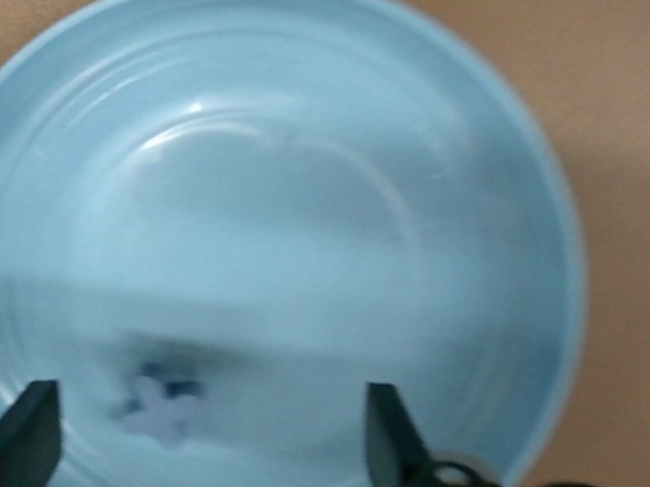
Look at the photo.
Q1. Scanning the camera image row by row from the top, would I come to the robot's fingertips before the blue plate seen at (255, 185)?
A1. No.

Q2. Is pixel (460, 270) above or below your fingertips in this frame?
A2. Pixel (460, 270) appears above the fingertips in the frame.

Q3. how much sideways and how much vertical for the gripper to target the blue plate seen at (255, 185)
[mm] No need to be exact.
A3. Correction is 12 millimetres to the right and 64 millimetres up.

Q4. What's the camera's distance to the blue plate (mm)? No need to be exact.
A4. Roughly 190 millimetres from the viewpoint.

